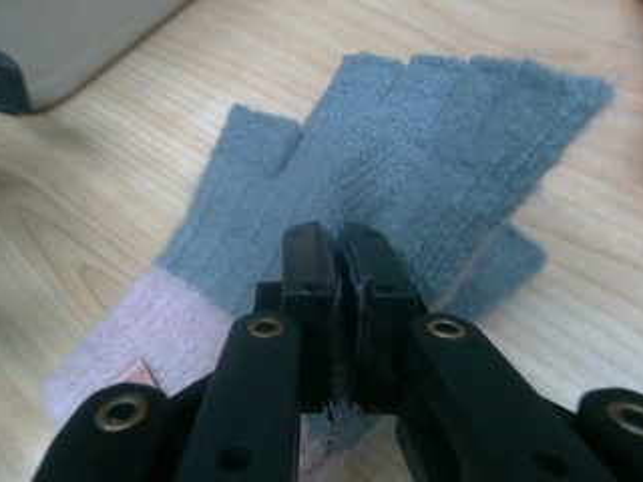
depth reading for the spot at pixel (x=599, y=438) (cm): 5.5
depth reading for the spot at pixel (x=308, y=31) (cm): 23.9
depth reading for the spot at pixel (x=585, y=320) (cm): 15.9
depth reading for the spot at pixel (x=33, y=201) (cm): 19.2
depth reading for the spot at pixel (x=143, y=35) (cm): 24.0
